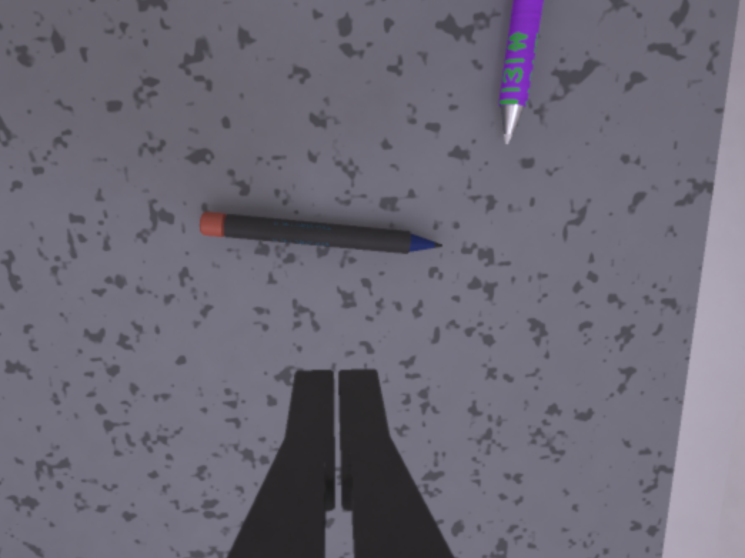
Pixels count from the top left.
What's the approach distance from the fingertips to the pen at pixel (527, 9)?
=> around 0.060 meters
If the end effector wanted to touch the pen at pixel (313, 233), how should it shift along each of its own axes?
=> 0.008 meters left, 0.026 meters up and 0.060 meters forward
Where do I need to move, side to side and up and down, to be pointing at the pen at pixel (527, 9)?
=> 0.065 meters right and 0.103 meters up
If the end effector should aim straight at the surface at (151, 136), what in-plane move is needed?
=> 0.070 meters left and 0.062 meters up
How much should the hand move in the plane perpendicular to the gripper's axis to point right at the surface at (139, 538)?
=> 0.096 meters left and 0.129 meters down
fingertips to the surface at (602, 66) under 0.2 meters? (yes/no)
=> yes
